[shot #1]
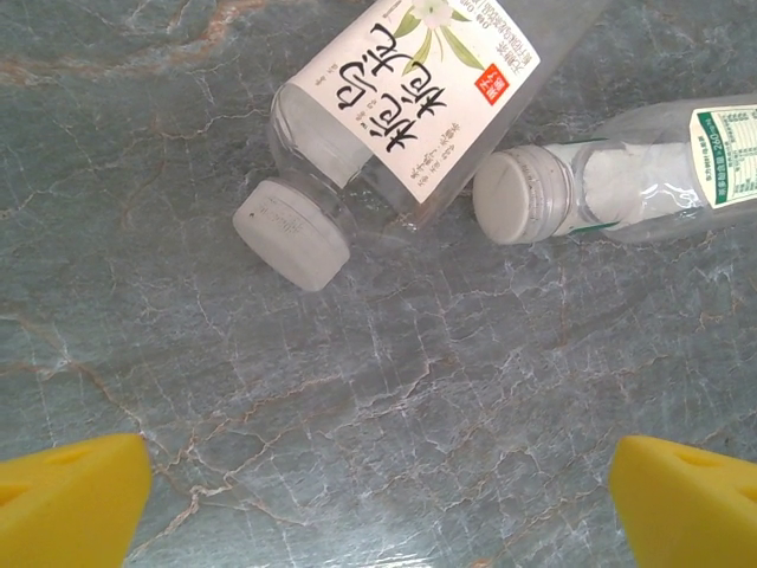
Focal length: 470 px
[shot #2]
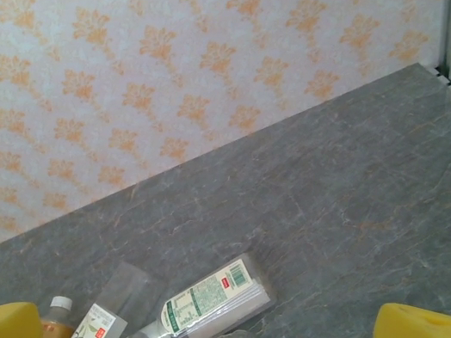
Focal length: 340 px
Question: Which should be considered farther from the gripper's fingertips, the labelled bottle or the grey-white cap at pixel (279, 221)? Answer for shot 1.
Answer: The labelled bottle

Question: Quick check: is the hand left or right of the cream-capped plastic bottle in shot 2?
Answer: Left

